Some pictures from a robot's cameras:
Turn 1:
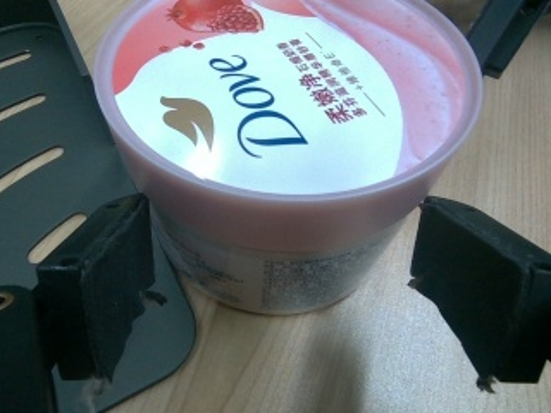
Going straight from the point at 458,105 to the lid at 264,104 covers 4.1 cm.
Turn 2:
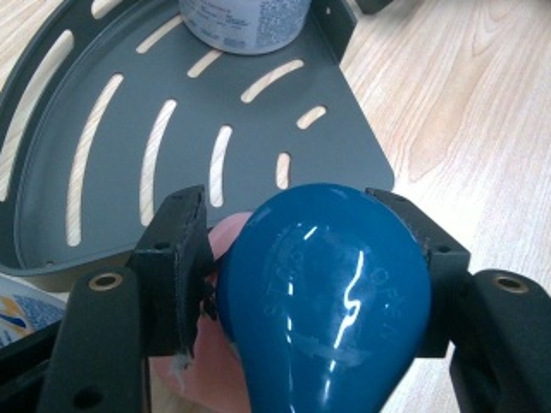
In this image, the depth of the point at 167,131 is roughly 22.9 cm.
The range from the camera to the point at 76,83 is 23.0 cm.
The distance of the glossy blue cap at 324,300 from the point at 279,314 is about 0.9 cm.
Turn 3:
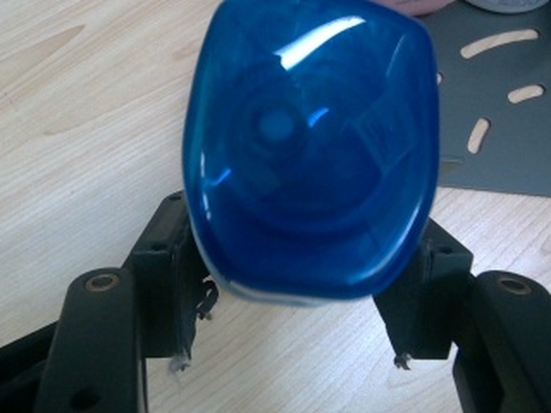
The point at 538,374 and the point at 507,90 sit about 23.8 cm from each other.
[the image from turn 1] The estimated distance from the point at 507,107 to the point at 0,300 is 22.5 cm.
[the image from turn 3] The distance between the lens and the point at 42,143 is 20.9 cm.
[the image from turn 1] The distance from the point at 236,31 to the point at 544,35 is 23.5 cm.
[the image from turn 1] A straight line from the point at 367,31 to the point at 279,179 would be 5.0 cm long.
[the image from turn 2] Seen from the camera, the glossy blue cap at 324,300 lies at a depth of 7.1 cm.
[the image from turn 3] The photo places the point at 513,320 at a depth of 6.6 cm.
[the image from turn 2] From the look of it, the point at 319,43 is 27.2 cm from the camera.
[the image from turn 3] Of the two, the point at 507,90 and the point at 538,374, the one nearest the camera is the point at 538,374.
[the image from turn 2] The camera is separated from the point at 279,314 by 7.1 cm.
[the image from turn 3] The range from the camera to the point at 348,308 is 20.5 cm.
